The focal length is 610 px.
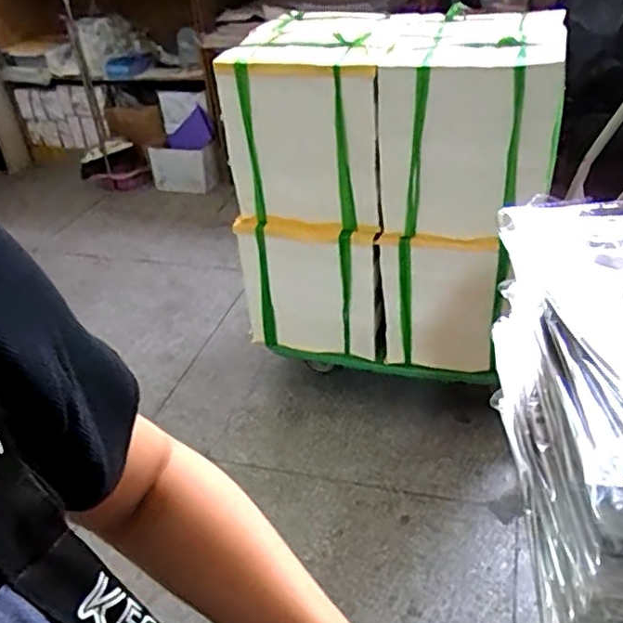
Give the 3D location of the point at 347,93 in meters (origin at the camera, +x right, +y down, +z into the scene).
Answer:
(0.079, -0.470, 1.334)

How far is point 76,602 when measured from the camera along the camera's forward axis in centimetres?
23.4

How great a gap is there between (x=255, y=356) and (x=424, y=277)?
715mm

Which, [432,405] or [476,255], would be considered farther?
[432,405]

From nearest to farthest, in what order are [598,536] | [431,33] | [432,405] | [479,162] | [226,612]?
[598,536]
[226,612]
[479,162]
[431,33]
[432,405]

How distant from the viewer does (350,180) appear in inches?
56.71

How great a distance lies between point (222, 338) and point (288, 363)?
25.0 cm

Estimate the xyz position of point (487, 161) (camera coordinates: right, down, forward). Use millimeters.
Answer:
(382, -324, 1312)

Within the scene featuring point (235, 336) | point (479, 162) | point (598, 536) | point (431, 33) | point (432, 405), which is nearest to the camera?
point (598, 536)

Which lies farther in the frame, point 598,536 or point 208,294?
point 208,294

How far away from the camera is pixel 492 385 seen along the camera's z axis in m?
1.608

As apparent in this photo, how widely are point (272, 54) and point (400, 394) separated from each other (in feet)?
3.224

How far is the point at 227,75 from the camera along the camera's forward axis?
4.496 feet

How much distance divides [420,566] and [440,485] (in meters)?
0.239

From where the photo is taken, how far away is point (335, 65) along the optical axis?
51.71 inches

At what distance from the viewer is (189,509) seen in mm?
415

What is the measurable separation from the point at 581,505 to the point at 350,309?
129.3cm

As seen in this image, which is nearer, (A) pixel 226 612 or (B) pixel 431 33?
(A) pixel 226 612

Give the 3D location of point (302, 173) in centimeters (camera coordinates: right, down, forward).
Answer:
(-2.1, -33.2, 148.4)

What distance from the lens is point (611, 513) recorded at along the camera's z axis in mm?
309

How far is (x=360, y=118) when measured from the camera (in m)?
1.355

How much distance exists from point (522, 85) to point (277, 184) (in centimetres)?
61.2

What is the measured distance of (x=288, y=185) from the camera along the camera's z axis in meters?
1.518
